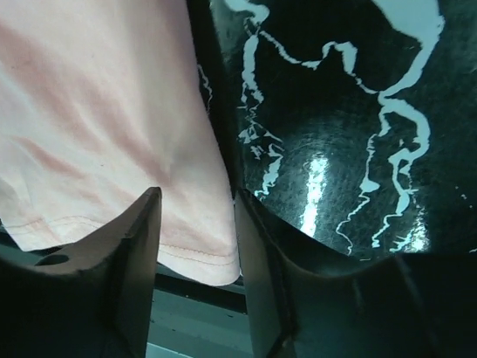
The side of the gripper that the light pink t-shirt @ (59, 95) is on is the left.
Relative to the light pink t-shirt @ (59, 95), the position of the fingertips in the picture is lower.
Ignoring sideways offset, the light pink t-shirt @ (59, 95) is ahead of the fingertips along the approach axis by 3.2 cm.
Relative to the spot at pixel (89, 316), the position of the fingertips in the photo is higher.
